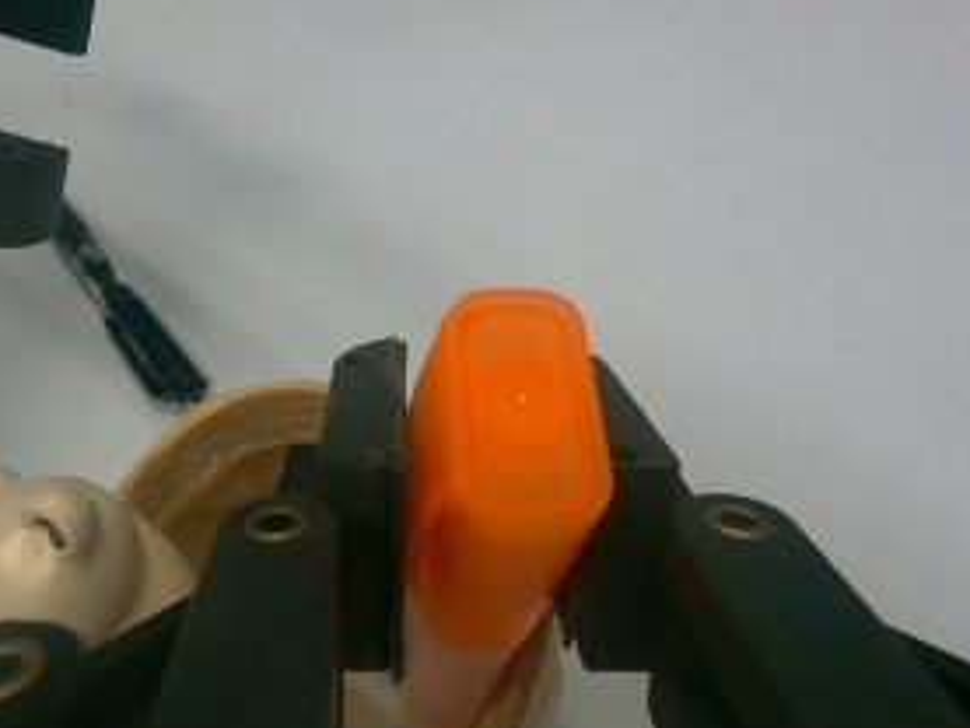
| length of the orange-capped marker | 43 millimetres. |
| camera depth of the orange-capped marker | 73 millimetres. |
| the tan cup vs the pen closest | The tan cup. |
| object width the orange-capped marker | 19 millimetres. |
